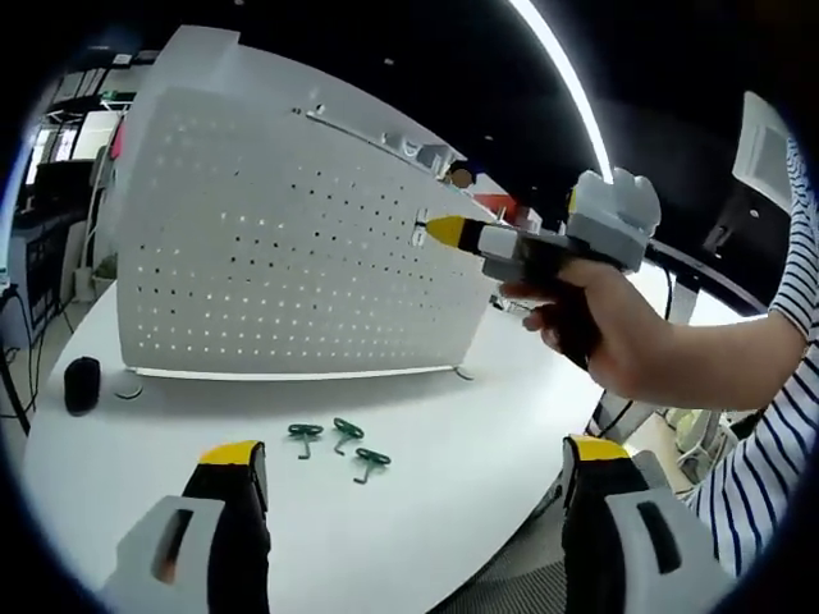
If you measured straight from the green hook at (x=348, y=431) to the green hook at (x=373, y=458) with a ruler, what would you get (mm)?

54

